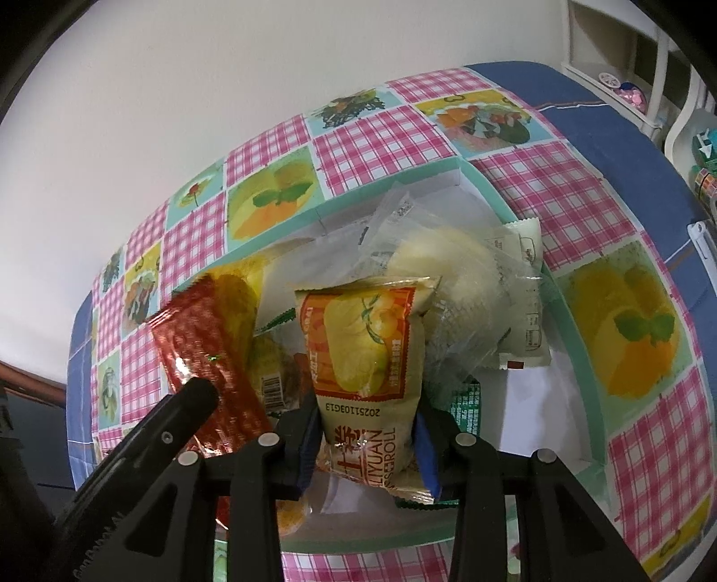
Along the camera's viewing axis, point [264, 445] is 8 centimeters out.
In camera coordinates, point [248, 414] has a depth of 14 centimeters.
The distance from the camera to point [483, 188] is 17 centimeters.
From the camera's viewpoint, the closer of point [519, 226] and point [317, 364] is point [317, 364].
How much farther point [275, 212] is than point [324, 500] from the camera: 9 centimeters.
